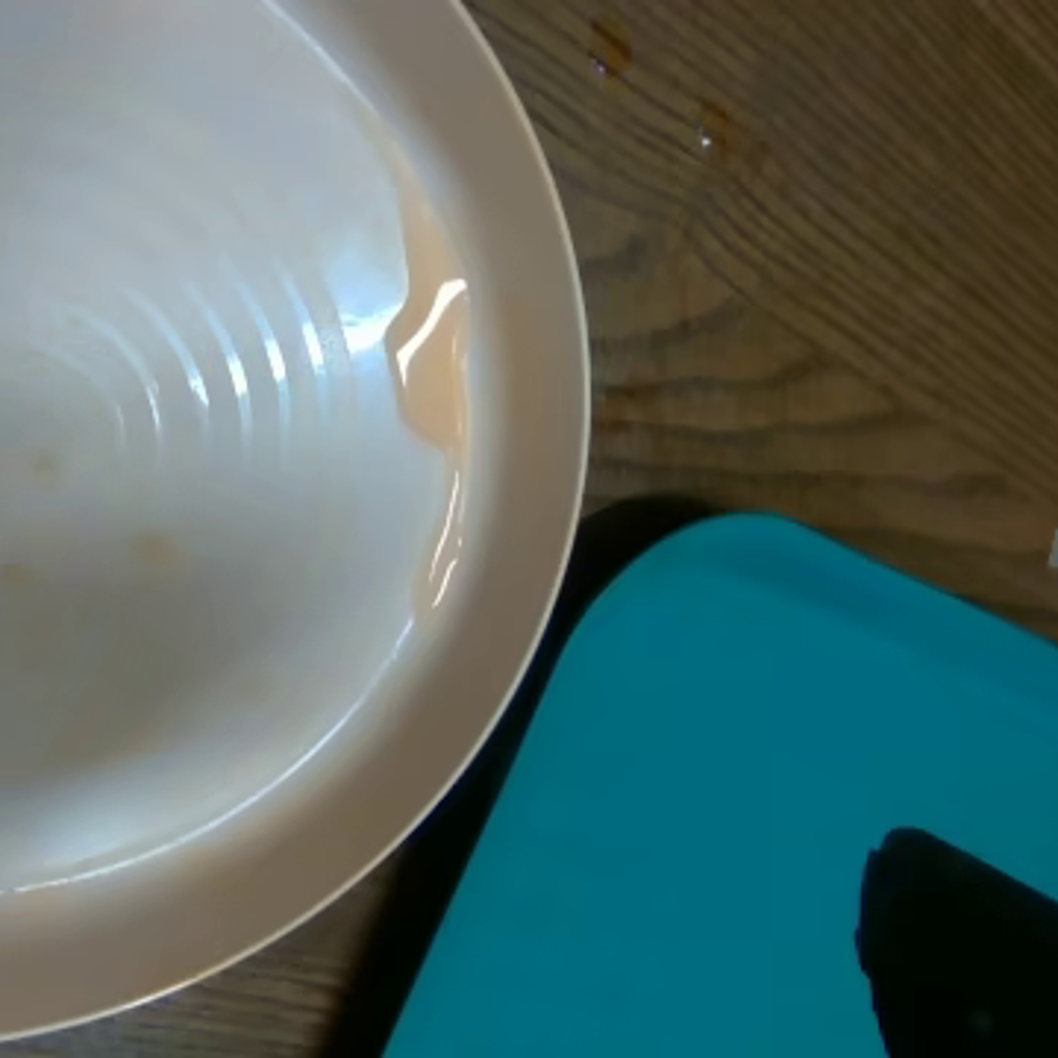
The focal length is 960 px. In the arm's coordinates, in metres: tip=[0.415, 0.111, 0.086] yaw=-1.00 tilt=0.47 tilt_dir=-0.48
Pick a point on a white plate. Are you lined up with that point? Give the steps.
White plate: pixel (22, 327)
Going straight down, the gripper lands at: (193, 606)
Offset right in the image: about -0.026 m
Offset up in the image: about 0.051 m
Image right, in the arm's axes = (cos(yaw), sin(yaw)) = (cos(-1.00), sin(-1.00)) = (0.540, -0.841)
Image up, in the arm's axes = (-sin(yaw), cos(yaw)) = (0.841, 0.540)
Move = offset right * image right + offset up * image up = -0.026 * (0.540, -0.841) + 0.051 * (0.841, 0.540) = (0.029, 0.049) m
New position = tip + move = (0.415, 0.111) + (0.029, 0.049) = (0.444, 0.160) m
Length of the move = sqrt(0.029^2 + 0.049^2) = 0.057 m
Lined up (within 0.02 m)? 0.057 >= 0.02, so no
